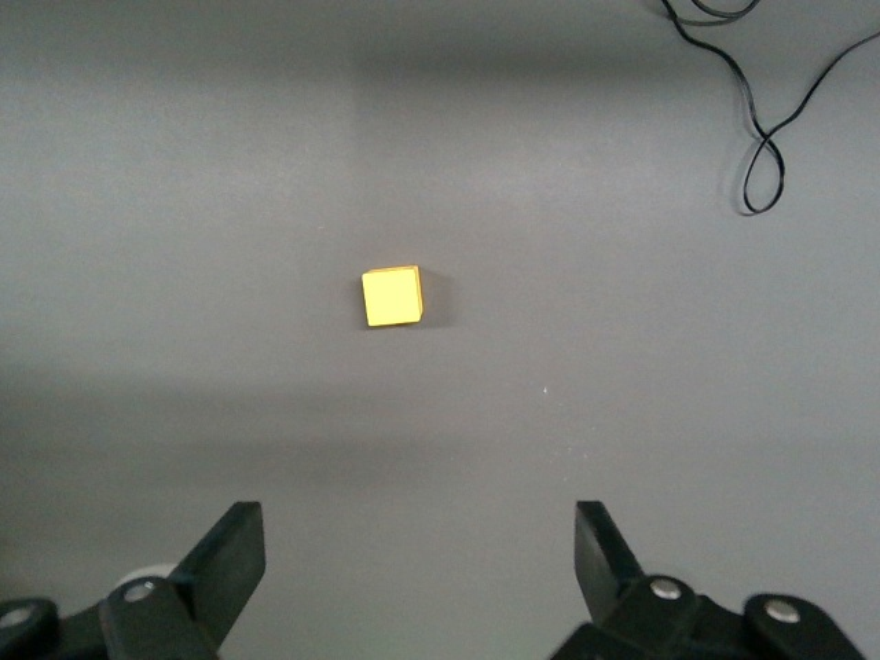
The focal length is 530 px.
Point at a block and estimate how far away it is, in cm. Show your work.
Position in the image: (392, 289)
Opposite edges: (389, 268), (395, 323)
Apparent size = sqrt((395 - 389)^2 + (323 - 268)^2) = 55 px
Actual size ≈ 5.1 cm
Distance from the camera = focal length * actual size / apparent size = 530 * 5.1 / 55 = 49.1 cm
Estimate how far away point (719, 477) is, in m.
0.58
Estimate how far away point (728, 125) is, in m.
0.52
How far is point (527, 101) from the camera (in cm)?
51.6
